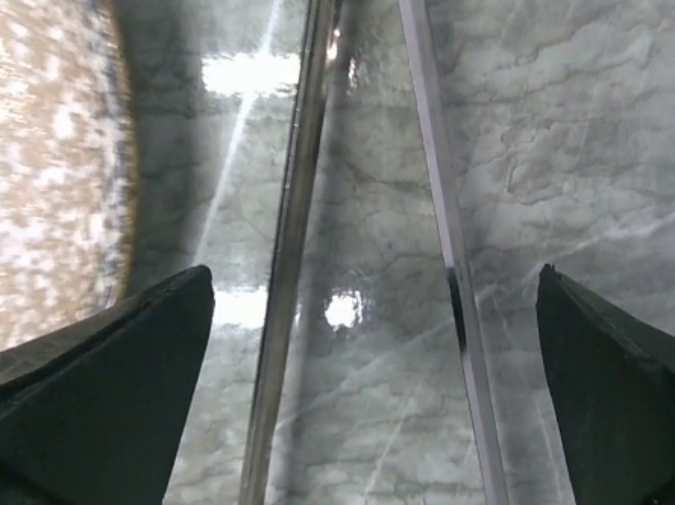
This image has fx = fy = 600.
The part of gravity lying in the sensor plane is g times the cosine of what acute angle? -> 72°.
